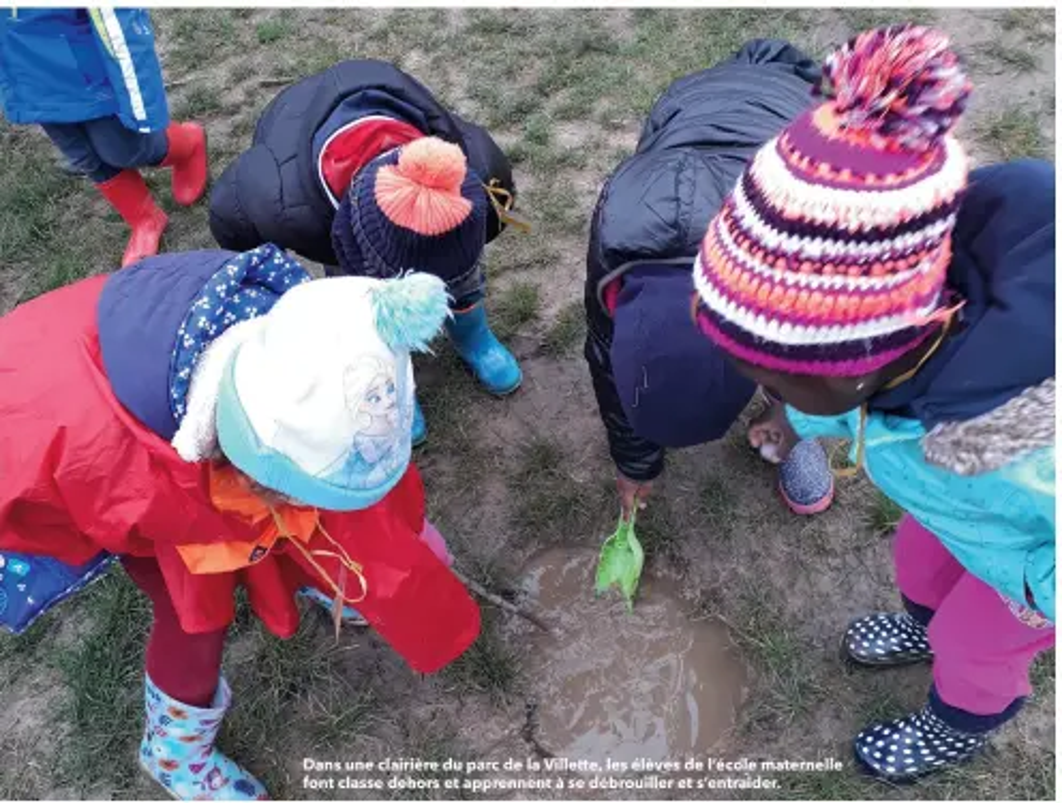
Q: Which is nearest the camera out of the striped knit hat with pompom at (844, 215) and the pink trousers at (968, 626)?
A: The striped knit hat with pompom
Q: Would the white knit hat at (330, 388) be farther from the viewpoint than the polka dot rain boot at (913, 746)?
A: No
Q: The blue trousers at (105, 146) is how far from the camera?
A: 2.35 m
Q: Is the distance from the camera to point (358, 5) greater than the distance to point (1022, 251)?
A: Yes
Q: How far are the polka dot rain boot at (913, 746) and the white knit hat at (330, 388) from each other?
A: 0.89 m
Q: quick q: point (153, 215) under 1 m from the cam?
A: No
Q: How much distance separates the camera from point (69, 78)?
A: 2.22 m
